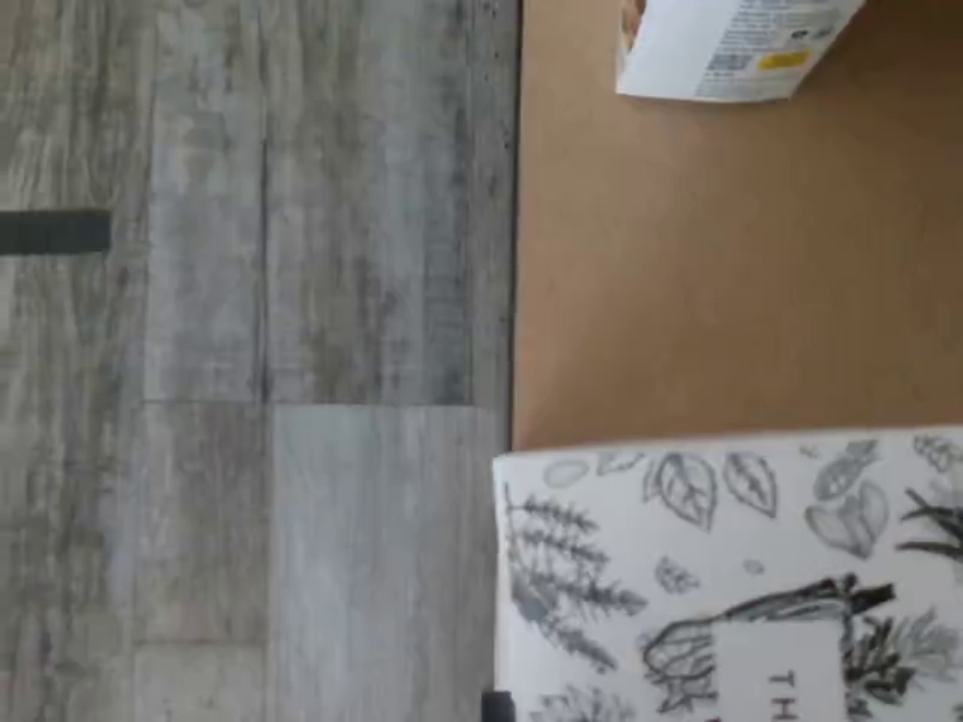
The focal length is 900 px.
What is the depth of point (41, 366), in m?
0.376
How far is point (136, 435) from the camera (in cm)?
37.2
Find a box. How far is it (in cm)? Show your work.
Pixel: (716, 51)
Opposite edges: (620, 51), (825, 51)
Span in pixels = 825 - 620 = 205 px
Real span ≈ 5.9 cm
Distance from the camera = focal length · real span / span in pixels = 900 · 5.9 / 205 = 25.9 cm
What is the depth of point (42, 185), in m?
0.382
